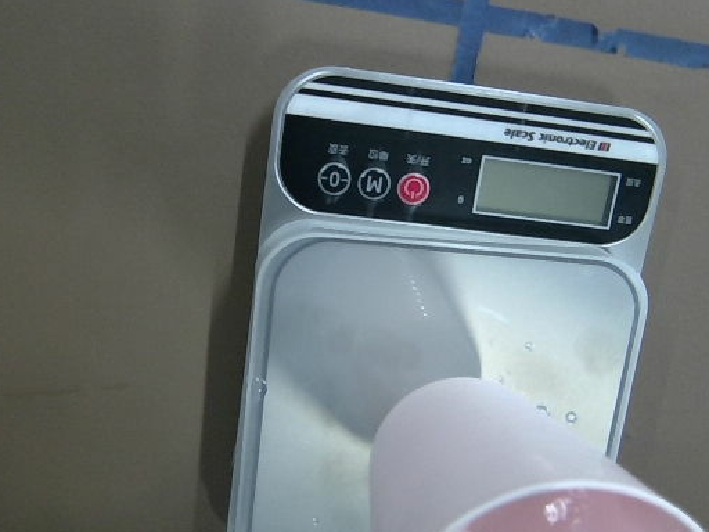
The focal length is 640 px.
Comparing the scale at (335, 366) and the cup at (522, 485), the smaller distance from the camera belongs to the cup.
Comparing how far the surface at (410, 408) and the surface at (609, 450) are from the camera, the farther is the surface at (609, 450).
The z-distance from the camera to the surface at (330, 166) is 227 mm.
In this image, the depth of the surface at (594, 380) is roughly 245 mm.
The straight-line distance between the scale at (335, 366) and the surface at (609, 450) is 115 mm.
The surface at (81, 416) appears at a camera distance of 256 mm.
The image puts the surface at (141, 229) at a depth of 242 mm.
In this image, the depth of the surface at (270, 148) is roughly 223 mm.
